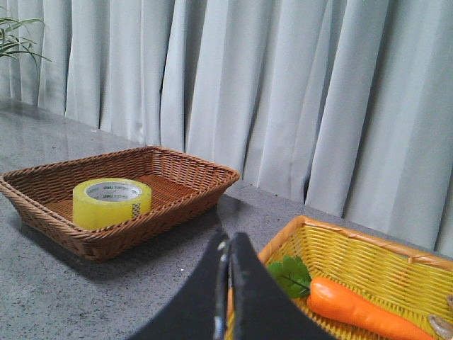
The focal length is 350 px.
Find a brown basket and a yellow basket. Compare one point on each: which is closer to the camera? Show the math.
Brown basket: pixel (187, 183), depth: about 69.5 cm
Yellow basket: pixel (408, 281), depth: about 43.4 cm
Compare the depths: 43.4 < 69.5
Answer: yellow basket
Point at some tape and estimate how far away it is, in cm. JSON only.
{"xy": [107, 194], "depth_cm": 53.5}
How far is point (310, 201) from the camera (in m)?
0.713
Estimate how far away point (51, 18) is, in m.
1.082
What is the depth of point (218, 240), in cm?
10.4
